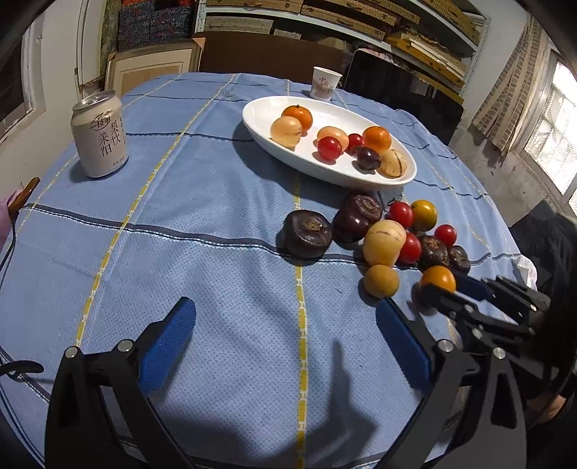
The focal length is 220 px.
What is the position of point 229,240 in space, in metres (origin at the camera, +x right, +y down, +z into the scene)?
(-0.044, 0.002, 0.172)

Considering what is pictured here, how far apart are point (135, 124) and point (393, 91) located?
142.8 centimetres

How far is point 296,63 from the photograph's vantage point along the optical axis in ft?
3.29

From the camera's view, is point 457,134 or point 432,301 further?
point 457,134

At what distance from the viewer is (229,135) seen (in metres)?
0.27

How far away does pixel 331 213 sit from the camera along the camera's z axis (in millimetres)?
217

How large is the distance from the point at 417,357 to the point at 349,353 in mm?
77

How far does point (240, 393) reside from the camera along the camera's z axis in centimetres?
10.5

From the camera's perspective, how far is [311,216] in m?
0.18

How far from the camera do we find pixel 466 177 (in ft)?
1.36

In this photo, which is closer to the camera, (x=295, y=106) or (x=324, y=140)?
(x=324, y=140)

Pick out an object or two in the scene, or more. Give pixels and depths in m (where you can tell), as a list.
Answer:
- drink can [100, 135]
- white oval plate [252, 123]
- orange fruit [437, 279]: 0.156 m
- paper cup [325, 84]: 0.435 m

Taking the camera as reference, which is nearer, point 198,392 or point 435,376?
point 435,376

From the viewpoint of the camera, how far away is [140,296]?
12.7cm

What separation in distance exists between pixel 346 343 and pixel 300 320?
0.123 ft

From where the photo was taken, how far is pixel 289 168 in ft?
0.81

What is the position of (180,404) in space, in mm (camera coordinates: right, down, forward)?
(-61, 97, 92)

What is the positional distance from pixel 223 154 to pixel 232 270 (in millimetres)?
154
